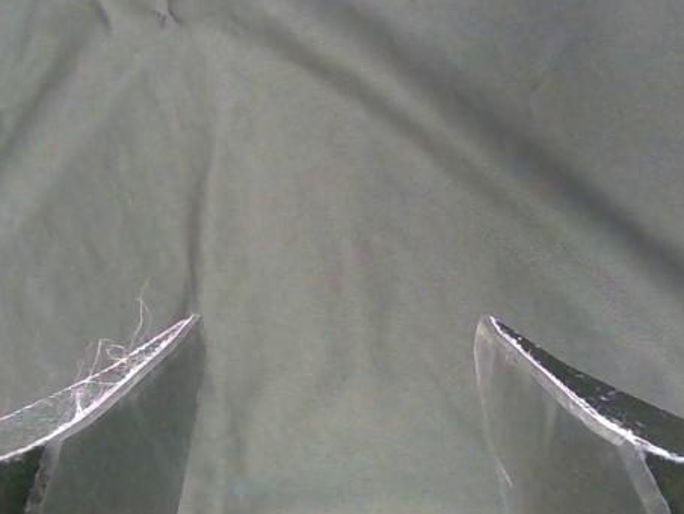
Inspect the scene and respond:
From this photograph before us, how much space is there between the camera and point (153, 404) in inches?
4.32

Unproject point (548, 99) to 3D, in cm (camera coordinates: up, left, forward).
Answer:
(5.9, -7.7, 21.9)

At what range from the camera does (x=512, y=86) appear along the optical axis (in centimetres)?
22.3

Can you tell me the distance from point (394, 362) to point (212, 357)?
9.6 centimetres

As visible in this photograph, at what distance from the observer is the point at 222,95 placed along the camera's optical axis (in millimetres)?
269

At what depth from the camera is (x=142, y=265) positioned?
304 millimetres

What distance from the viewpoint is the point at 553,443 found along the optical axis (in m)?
0.095

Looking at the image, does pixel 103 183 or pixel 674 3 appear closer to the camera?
pixel 674 3

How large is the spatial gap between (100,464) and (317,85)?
0.196 m

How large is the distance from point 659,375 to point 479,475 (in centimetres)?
8.6

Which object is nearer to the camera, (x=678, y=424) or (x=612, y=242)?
(x=678, y=424)

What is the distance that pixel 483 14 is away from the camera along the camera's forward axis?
0.221 meters

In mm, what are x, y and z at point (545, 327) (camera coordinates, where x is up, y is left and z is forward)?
(-28, -81, 235)

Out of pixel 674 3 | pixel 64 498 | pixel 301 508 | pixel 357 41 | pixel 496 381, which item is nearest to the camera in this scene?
pixel 64 498

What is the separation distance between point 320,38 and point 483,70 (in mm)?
70

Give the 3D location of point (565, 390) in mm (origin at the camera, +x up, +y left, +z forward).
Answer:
(-22, -36, 95)

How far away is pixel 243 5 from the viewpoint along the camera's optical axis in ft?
0.841

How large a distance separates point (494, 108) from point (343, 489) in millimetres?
188

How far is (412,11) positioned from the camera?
0.231 m

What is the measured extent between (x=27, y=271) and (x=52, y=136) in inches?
3.15

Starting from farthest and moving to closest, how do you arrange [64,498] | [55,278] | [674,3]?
1. [55,278]
2. [674,3]
3. [64,498]

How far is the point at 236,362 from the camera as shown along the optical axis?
294mm
